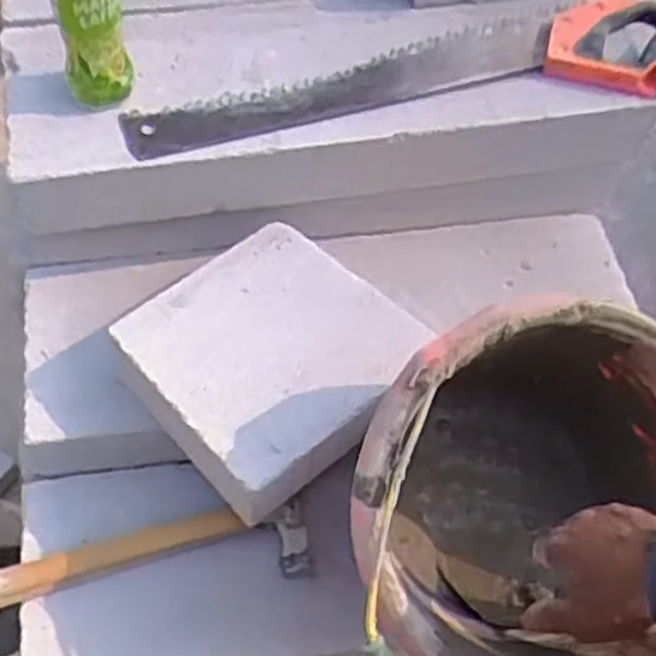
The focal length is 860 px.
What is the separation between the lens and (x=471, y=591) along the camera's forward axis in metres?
0.720

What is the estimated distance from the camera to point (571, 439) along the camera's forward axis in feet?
2.550

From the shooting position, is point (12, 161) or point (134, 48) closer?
point (12, 161)

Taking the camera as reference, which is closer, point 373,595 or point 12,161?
point 373,595

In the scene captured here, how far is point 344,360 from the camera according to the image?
2.392 ft

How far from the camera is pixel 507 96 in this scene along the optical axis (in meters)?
0.817

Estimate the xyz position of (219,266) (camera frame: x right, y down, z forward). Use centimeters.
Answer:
(-10.0, -5.6, 78.6)

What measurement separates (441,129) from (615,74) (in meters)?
0.186

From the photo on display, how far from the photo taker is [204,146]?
2.452ft

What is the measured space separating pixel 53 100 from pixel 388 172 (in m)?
0.316

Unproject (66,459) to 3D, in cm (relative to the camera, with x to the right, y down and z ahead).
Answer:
(-24.8, 12.5, 79.8)

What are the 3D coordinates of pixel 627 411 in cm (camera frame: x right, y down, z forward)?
(26.2, 7.3, 76.6)

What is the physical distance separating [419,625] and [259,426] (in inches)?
7.87

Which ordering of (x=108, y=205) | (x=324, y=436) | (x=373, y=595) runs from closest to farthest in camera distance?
(x=373, y=595)
(x=324, y=436)
(x=108, y=205)

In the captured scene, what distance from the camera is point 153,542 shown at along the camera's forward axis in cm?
77.2

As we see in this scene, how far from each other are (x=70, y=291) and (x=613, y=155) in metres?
0.563

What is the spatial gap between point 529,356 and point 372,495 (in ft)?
0.790

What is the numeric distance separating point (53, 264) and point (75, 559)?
29.9cm

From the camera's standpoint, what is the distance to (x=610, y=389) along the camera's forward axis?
2.493ft

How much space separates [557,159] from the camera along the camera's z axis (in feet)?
2.818

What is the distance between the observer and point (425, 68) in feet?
2.704

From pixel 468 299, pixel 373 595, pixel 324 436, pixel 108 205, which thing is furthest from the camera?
pixel 468 299
